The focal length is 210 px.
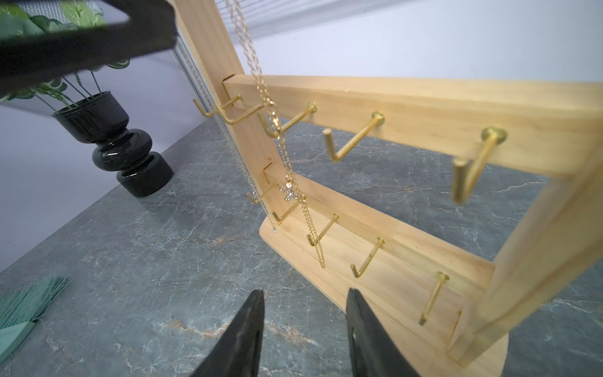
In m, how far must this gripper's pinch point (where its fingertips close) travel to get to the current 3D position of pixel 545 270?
0.087

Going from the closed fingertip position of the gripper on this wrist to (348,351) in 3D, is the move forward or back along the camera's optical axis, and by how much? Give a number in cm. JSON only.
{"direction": "forward", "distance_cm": 8.2}

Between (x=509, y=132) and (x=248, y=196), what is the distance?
334 mm

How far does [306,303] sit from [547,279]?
182 mm

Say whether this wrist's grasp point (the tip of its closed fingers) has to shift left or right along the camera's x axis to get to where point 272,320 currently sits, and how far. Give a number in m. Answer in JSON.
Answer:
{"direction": "left", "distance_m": 0.031}

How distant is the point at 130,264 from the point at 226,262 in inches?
6.61

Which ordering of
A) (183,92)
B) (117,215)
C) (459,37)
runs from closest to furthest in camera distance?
(459,37) → (117,215) → (183,92)

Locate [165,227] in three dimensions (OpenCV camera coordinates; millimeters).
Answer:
(-233, 71, 358)

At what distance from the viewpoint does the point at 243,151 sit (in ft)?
0.631

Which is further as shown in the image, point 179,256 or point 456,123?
point 179,256

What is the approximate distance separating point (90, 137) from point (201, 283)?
0.322 meters

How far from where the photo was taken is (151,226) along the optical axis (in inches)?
14.61

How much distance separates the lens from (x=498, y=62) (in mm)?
341

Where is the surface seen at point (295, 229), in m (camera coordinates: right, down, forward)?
(-0.010, 0.054, 0.266)

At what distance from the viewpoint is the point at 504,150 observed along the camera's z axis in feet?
0.218

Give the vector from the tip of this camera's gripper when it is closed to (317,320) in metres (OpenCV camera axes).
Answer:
(0.014, 0.071, 0.105)

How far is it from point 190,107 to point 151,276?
55.7cm

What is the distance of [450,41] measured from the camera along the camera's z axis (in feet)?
1.164

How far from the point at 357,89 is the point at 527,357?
0.213m

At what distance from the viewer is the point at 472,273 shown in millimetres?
111

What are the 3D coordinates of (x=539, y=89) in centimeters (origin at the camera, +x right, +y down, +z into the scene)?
(6.8, -2.5, 6.0)

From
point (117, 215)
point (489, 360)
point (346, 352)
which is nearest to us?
point (489, 360)

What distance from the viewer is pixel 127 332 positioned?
0.793 feet

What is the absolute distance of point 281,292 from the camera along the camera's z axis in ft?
0.749

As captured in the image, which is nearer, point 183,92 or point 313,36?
point 313,36

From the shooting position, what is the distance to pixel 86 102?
0.343 metres

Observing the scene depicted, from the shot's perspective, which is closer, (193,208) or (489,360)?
(489,360)
